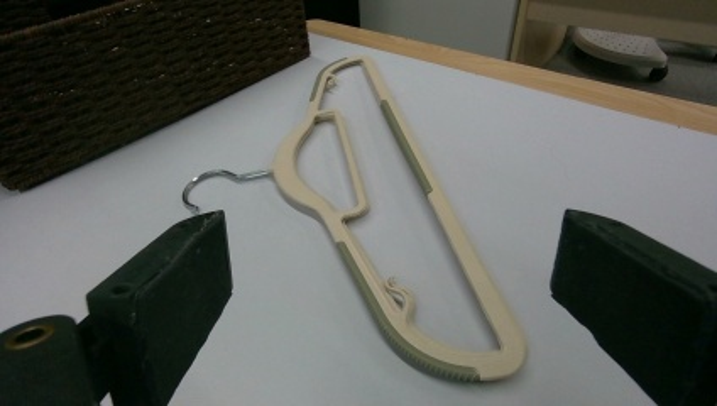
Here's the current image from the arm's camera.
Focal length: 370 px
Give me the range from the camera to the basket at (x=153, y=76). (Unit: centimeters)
Somewhere near 38.4 cm.
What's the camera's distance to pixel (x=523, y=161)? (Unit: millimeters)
312 mm.
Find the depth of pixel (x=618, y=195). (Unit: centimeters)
I'd estimate 27.3 cm.
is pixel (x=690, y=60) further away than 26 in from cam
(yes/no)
Yes.
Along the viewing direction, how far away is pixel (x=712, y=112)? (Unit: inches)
It's about 14.5 in away.
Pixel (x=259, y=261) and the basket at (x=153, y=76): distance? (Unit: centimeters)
Somewhere around 25.7 cm.
